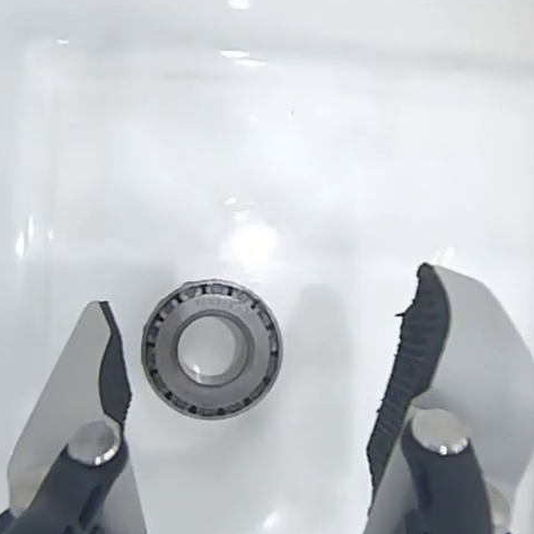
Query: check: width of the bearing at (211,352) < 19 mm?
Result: nope
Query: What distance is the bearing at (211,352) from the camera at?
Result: 154 mm
